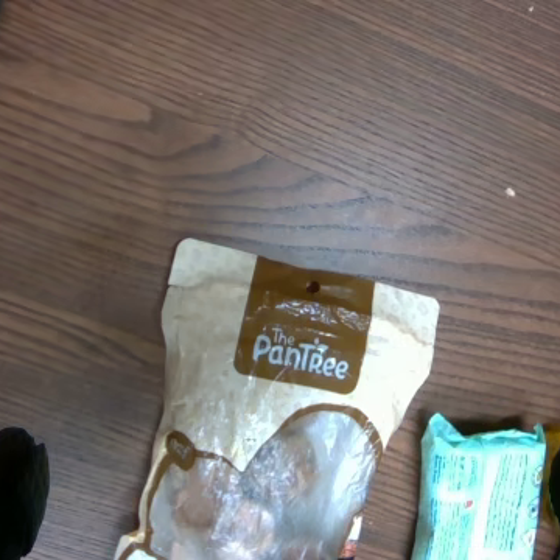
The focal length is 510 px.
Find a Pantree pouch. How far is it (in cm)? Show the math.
Position in the image: (301, 344)
Edges: (165, 401), (386, 443)
Size in pixels = √((386 − 165)² + (443 − 401)²) = 225 px
True size ≈ 12.7 cm
Distance = focal length × true size ÷ size in pixels = 510 × 12.7 ÷ 225 = 28.8 cm
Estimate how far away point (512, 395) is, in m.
0.320
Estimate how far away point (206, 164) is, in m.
0.286
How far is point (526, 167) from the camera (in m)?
0.310
